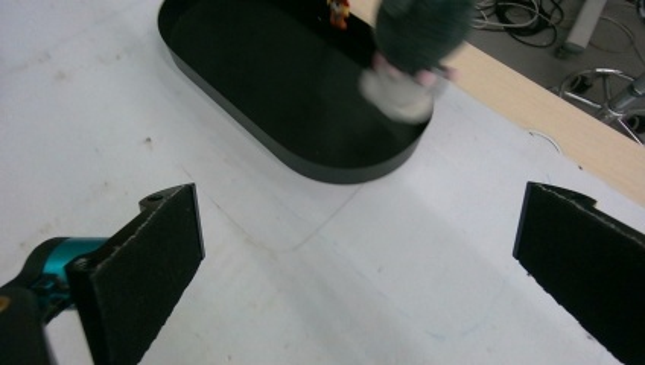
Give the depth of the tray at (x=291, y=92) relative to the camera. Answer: Around 12.5in
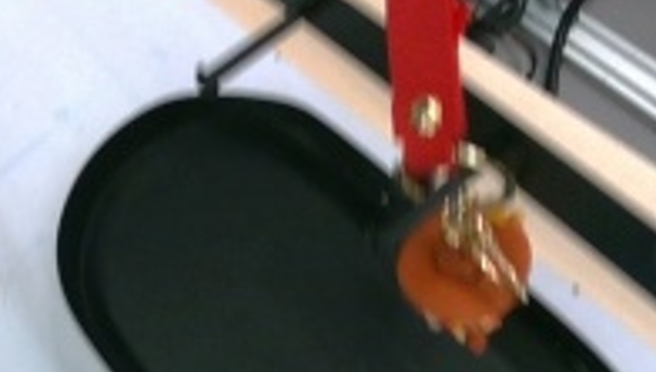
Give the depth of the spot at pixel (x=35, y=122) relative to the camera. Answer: Around 16.3in
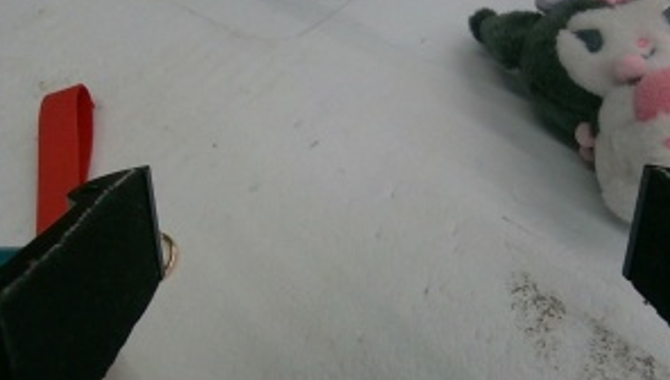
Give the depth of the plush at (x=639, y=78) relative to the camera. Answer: Around 6.3in
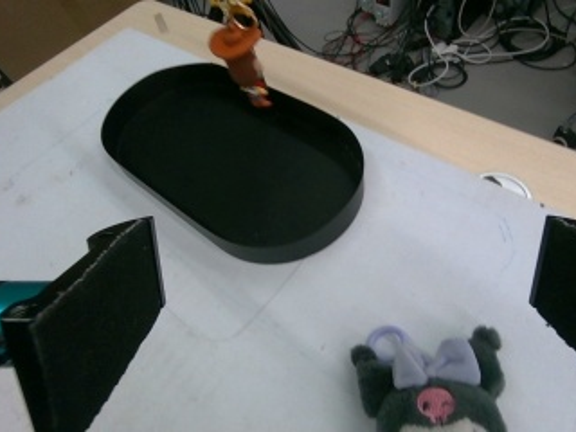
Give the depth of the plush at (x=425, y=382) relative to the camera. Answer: Around 8.2in
